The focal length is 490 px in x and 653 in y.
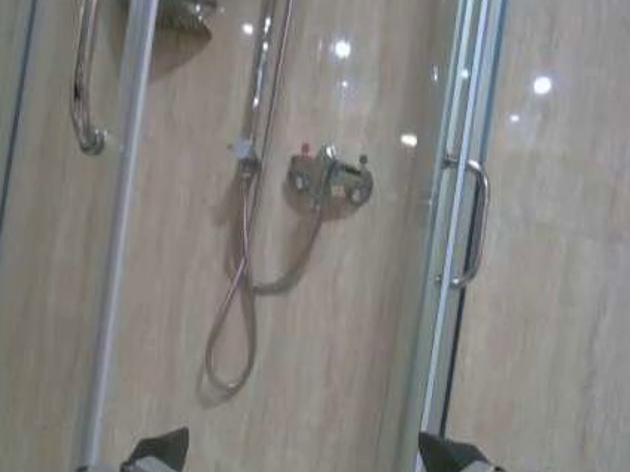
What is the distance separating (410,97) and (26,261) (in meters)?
0.929

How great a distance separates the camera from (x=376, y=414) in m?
1.172

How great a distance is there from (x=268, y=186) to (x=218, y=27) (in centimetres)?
34.8

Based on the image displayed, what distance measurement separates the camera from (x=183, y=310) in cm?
122.0

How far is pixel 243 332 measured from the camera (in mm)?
1208

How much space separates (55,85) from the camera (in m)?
1.003

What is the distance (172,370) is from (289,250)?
14.81 inches

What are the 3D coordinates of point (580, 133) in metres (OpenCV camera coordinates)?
(0.624, -0.180, 1.217)

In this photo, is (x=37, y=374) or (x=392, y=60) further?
(x=392, y=60)

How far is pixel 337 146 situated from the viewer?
1250 millimetres

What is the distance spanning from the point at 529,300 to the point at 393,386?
0.353 metres

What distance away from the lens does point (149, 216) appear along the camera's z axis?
1.251m

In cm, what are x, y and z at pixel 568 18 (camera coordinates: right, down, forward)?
(60.3, -38.8, 124.5)

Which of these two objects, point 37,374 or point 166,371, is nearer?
point 37,374

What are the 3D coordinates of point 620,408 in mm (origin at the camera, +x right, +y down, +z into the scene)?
(696, 298, 1147)

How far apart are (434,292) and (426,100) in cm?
54.3

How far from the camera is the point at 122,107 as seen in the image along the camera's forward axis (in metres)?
0.468

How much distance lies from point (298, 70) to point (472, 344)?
0.666 metres

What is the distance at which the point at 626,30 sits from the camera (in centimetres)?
123.5

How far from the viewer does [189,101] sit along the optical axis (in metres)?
1.279
